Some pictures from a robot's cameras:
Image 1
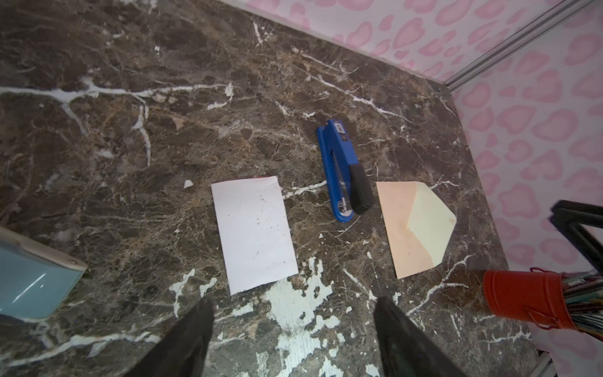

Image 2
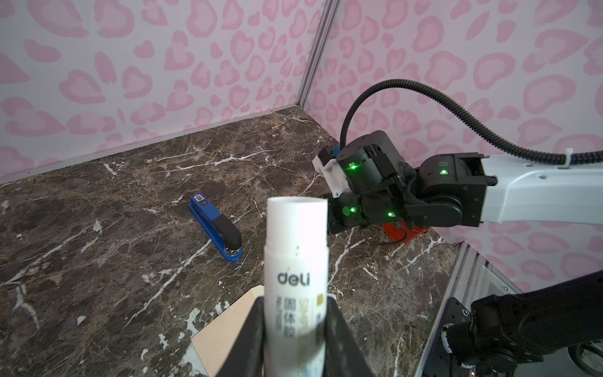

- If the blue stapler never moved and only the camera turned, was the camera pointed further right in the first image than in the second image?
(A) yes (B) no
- (B) no
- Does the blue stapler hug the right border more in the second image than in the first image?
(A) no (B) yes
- (A) no
